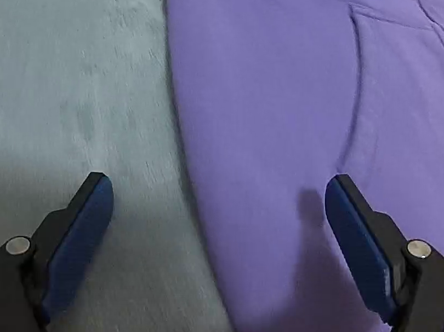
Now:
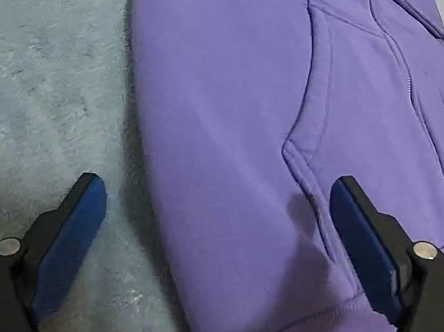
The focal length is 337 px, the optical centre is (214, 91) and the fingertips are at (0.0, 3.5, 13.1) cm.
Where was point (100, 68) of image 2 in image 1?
[148, 133]
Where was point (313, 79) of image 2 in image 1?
[362, 98]
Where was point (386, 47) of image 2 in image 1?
[435, 40]
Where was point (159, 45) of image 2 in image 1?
[201, 106]
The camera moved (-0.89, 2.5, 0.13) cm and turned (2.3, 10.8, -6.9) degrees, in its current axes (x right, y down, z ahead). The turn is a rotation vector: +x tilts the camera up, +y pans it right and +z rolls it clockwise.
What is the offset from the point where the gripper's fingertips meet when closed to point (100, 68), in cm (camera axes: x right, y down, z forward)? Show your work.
Match in image 1: (148, 133)
Lens distortion: small
Without the rotation = (148, 133) rotated by (-2.3, -10.8, 6.9) degrees = (72, 137)
Shift in y = 137 - 68 = 69 px
Pixels from centre = 137 - 91 = 46 px
Depth = (focal length · move down - pixels from centre · move ahead) / shift = (337 · 2.5 - 46 · 0.13) / 69 = (842.5 - 5.98) / 69 = 836.52 / 69 = 12.1 cm
Right of the camera ≈ -4.3 cm
Down from the camera ≈ -0.9 cm
Offset = (right, down, depth) - fingertips = (-4.3, -0.9, 12.1) - (0.0, 3.5, 13.1) = (-4.3, -4.4, -1.0) cm
Between the fingers? no
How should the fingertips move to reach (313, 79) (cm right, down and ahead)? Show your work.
Match in image 1: (362, 98)
Lens distortion: large, but it mostly cancels out here
Without the rotation = (362, 98) rotated by (-2.3, -10.8, 6.9) degrees = (289, 124)
Shift in y = 124 - 79 = 45 px
Pixels from centre = 124 - 91 = 33 px
Depth = (focal length · move down - pixels from centre · move ahead) / shift = (337 · 2.5 - 33 · 0.13) / 45 = (842.5 - 4.29) / 45 = 838.21 / 45 = 18.6 cm
Right of the camera = (x - centre x) · depth / focal length = (313 - 214) · 18.6 / 337 = 5.5 cm
Down from the camera = (y - centre y) · depth / focal length = (79 - 91) · 18.6 / 337 = -0.7 cm
Offset = (right, down, depth) - fingertips = (5.5, -0.7, 18.6) - (0.0, 3.5, 13.1) = (5.5, -4.2, 5.5) cm
Between the fingers? no
